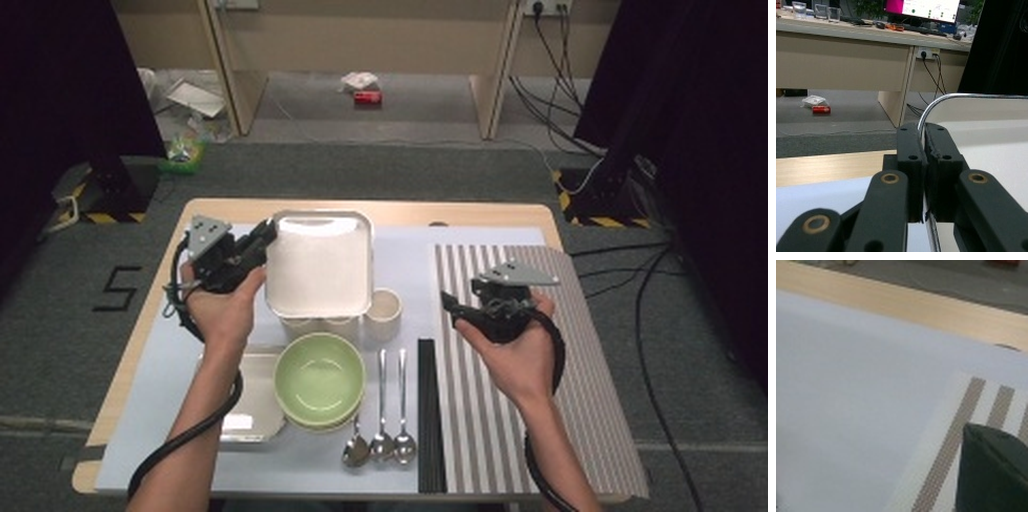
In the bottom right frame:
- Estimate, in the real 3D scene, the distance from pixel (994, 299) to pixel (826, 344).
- Approx. 146.4 cm
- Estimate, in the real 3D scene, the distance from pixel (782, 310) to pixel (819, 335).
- Approx. 5.8 cm
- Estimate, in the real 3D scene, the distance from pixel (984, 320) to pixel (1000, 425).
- Approx. 16.8 cm
